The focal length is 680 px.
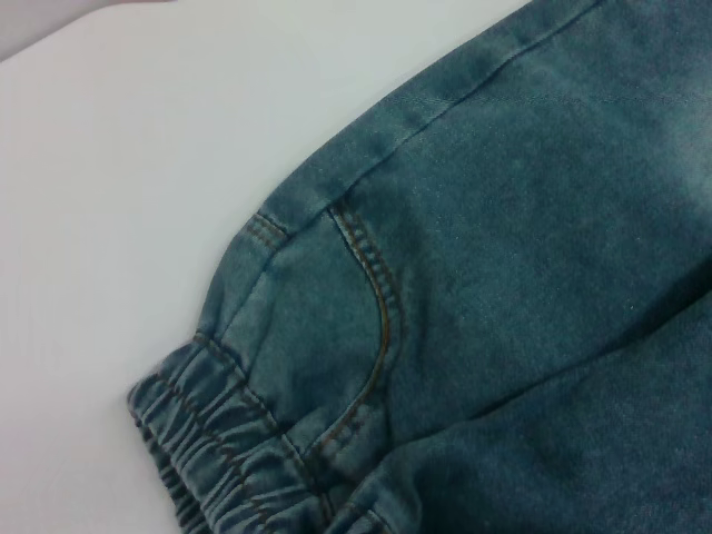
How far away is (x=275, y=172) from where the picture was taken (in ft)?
1.028

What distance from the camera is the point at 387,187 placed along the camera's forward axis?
29.9 cm

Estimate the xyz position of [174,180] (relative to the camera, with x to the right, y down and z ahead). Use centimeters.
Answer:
(-8.1, -4.2, 31.8)

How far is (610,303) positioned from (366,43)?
16.5 centimetres

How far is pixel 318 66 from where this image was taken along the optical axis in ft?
1.075

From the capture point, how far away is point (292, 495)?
0.852 feet

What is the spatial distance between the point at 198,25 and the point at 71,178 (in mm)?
99

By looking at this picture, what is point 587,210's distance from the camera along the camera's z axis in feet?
0.946

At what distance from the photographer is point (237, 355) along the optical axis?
28.1 cm

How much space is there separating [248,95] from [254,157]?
33 mm

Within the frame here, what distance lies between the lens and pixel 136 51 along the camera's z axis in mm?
341

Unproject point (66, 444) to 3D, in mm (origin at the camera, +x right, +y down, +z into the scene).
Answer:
(-119, 73, 288)

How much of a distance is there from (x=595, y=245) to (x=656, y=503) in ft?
0.334

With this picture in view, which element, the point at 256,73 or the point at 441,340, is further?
the point at 256,73

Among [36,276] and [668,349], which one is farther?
[36,276]

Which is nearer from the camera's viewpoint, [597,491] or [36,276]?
[597,491]

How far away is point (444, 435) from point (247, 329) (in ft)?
0.299

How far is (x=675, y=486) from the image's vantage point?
248 millimetres

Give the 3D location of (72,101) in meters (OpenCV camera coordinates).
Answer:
(-0.135, -0.083, 0.337)

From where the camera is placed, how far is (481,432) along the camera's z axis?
0.859 ft

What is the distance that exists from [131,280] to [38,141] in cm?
9.0
